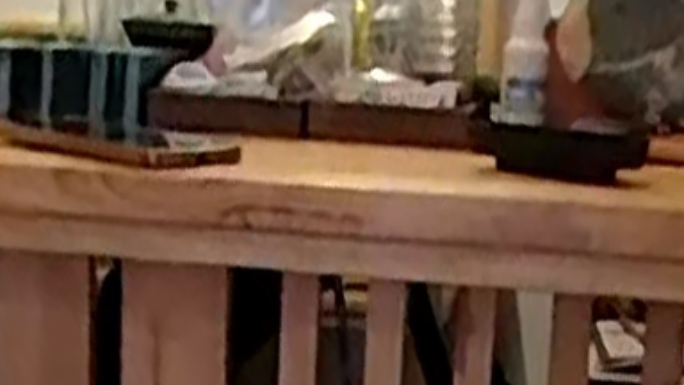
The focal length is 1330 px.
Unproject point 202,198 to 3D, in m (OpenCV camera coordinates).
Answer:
(-0.081, 0.004, 0.774)

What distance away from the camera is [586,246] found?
0.727m

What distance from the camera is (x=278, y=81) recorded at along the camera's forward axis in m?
1.055

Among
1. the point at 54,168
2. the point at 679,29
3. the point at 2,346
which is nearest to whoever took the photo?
the point at 54,168

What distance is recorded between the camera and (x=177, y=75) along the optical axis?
108.5cm

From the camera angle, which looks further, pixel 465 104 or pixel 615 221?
pixel 465 104

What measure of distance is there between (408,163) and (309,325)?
26.5 centimetres

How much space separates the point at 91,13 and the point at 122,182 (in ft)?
1.971

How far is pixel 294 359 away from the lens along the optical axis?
42.34 inches

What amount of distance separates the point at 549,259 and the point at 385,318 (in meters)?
0.307

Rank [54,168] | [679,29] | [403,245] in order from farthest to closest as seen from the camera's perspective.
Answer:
[679,29] → [54,168] → [403,245]

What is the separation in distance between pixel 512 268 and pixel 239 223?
0.537ft

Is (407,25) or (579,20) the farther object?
(407,25)

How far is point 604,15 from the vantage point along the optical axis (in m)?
0.996

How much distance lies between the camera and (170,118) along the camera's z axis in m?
0.988

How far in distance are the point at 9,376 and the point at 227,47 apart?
34.7cm

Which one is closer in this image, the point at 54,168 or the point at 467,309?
the point at 54,168

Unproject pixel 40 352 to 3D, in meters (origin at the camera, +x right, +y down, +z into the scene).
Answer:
(-0.267, 0.141, 1.175)

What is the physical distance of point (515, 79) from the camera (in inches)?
40.92

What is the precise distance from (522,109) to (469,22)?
19.8 centimetres

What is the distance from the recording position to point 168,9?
1.342m

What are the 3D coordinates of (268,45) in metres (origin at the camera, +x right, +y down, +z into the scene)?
(-0.061, -0.122, 1.115)

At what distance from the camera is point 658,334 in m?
1.000
